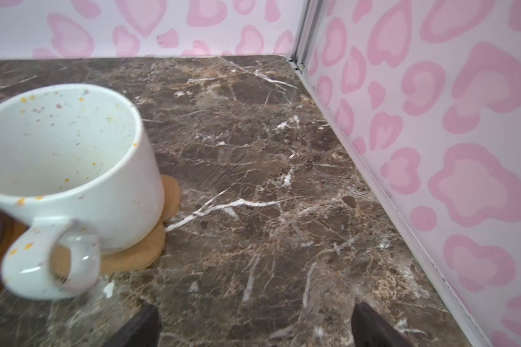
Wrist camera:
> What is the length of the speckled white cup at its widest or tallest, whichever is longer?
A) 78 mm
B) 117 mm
B)
